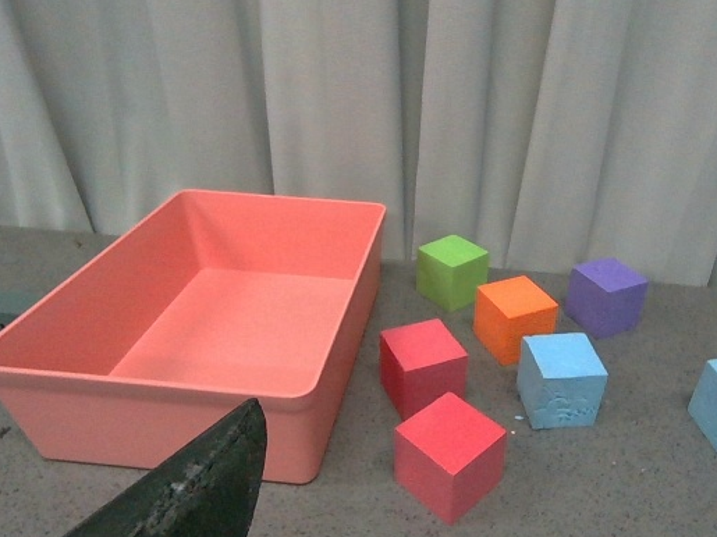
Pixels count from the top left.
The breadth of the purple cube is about 3 inches.
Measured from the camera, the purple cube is 23 inches away.
